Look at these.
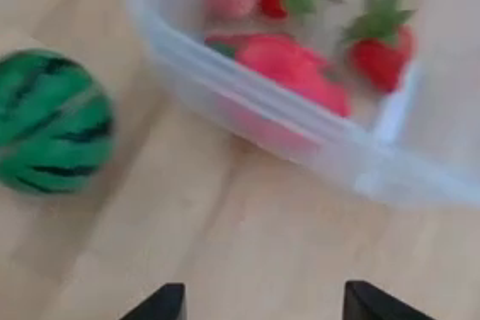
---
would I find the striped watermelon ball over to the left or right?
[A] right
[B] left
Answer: B
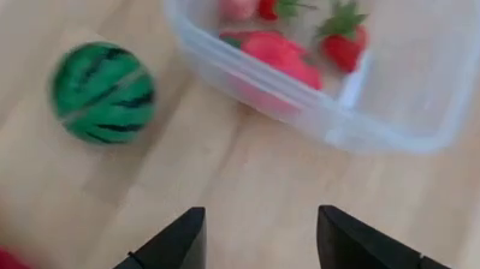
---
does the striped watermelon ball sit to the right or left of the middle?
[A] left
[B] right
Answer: A
